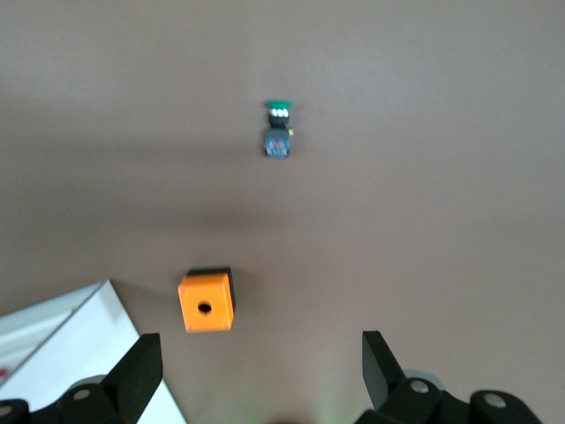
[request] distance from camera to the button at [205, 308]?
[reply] 53 cm
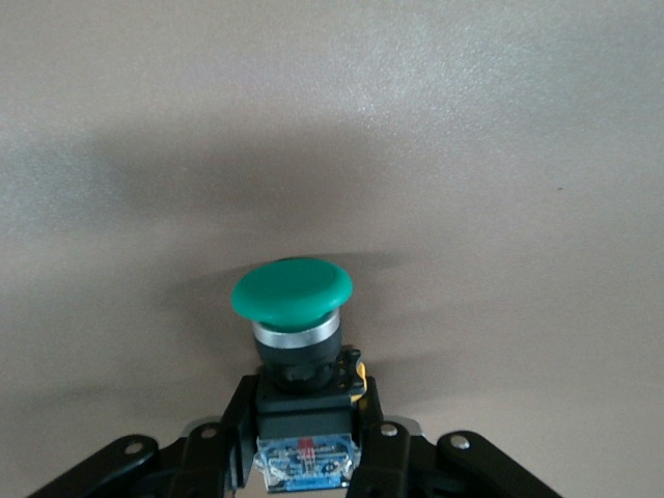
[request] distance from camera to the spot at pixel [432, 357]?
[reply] 16 cm
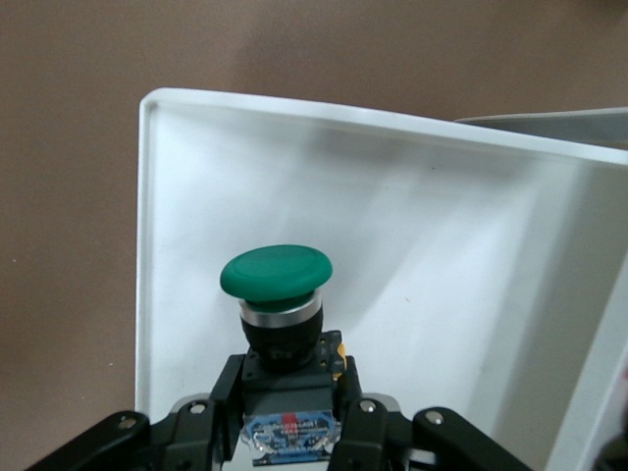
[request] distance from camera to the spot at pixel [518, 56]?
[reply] 26 cm
